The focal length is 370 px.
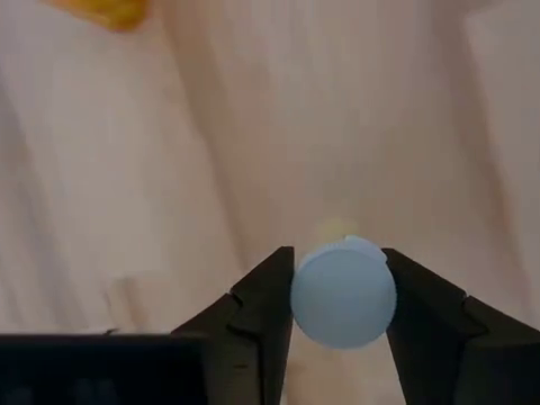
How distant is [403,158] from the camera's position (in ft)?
0.570

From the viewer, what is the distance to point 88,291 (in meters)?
0.235

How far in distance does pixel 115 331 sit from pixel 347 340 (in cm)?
19.0

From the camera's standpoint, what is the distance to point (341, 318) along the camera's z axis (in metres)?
0.087

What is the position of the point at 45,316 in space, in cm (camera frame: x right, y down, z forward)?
(-14.3, 7.3, 24.6)

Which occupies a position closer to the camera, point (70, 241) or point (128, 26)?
point (128, 26)

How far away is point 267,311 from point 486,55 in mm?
160

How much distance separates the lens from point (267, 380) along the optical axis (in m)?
0.070

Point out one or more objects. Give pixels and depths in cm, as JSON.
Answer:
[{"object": "tiny bottle", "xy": [343, 295], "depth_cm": 8.7}]

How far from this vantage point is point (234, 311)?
2.71 inches

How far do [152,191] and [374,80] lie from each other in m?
0.135

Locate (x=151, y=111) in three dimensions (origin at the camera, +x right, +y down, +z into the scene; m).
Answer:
(-0.065, -0.050, 0.209)

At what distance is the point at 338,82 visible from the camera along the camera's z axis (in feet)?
0.585

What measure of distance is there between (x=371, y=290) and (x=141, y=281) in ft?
0.565

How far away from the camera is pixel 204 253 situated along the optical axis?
0.689ft

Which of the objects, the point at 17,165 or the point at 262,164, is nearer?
the point at 262,164

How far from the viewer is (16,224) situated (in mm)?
244

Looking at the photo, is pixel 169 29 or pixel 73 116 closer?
pixel 169 29
